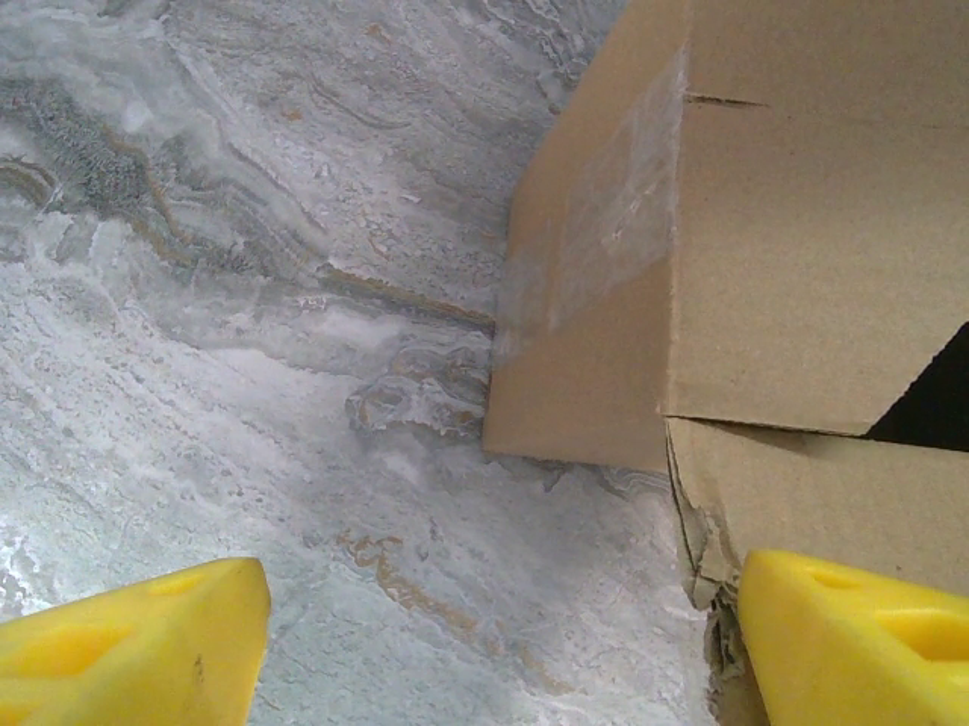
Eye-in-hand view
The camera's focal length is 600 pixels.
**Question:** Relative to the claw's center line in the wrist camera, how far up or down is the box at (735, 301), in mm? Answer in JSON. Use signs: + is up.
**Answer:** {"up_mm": 33}

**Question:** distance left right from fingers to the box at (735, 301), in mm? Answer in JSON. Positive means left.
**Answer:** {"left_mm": -46}

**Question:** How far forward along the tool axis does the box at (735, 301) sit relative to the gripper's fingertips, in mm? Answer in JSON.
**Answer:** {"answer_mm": 42}

